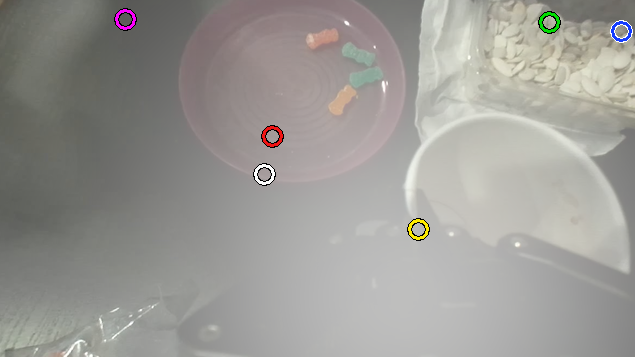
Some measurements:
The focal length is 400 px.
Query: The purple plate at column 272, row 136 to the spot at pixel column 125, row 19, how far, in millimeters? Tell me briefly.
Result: Roughly 173 millimeters.
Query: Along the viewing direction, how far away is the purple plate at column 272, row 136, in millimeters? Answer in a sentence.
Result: That's 332 millimeters.
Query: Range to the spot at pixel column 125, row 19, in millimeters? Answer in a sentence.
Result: It's 359 millimeters away.
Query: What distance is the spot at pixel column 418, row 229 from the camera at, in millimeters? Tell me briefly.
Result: 141 millimeters.
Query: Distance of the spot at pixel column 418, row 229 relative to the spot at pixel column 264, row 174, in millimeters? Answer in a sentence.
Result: My estimate is 189 millimeters.
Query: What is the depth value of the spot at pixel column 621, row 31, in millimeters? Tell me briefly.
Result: Roughly 352 millimeters from the viewpoint.
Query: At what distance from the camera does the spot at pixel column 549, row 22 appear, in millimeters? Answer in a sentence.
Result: The camera is 348 millimeters from the spot at pixel column 549, row 22.
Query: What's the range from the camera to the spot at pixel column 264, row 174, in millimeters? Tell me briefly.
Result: Looks like 312 millimeters.
